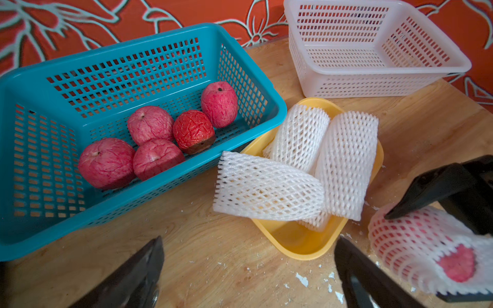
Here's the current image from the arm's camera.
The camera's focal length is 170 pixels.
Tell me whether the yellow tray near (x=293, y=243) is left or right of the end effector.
Right.

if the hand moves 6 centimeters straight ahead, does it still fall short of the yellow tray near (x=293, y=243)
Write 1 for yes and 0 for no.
1

